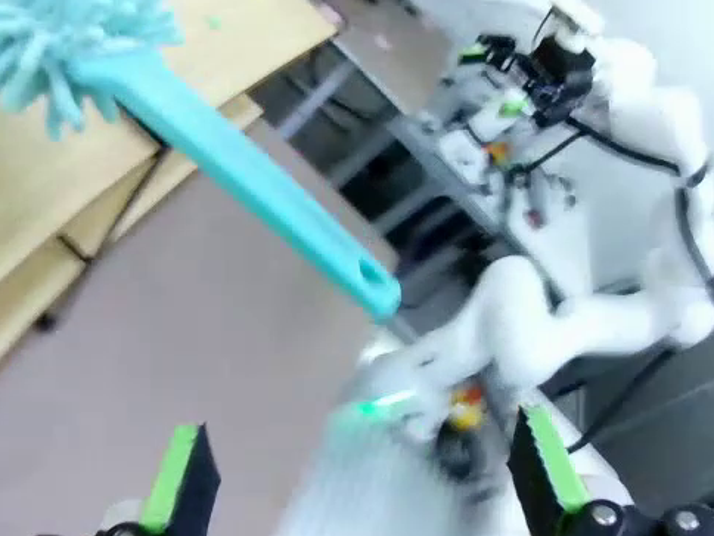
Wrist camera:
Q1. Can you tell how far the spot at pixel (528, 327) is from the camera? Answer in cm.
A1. about 88.0 cm

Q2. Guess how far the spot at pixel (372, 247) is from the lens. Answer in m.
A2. about 1.098 m

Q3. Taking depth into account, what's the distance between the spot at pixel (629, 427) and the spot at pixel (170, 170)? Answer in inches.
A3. about 129.6 in

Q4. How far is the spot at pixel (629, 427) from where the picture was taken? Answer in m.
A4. about 3.002 m

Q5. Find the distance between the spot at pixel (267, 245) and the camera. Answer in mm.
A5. about 894 mm

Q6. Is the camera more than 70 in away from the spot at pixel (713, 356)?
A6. yes

